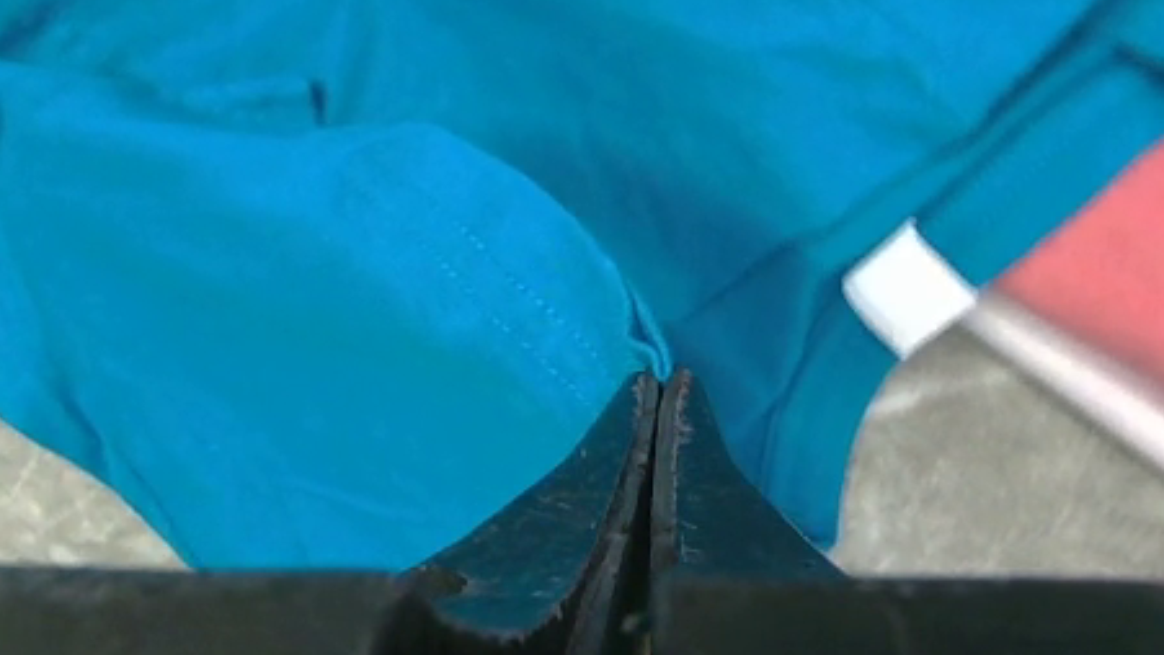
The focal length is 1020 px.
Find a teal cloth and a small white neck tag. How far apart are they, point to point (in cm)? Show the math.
Teal cloth: pixel (383, 58), depth ≈ 25.3 cm
Small white neck tag: pixel (904, 292), depth ≈ 23.7 cm
Offset in the image plane ≈ 13.9 cm
Depth offset = 25.3 - 23.7 = 1.6 cm
Total distance = sqrt(offset in the image plane^2 + depth offset^2) = sqrt(13.9^2 + 1.6^2) = 14.0 cm
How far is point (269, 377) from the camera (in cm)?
23.7
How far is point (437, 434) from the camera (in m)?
0.237
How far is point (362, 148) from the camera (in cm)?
22.5
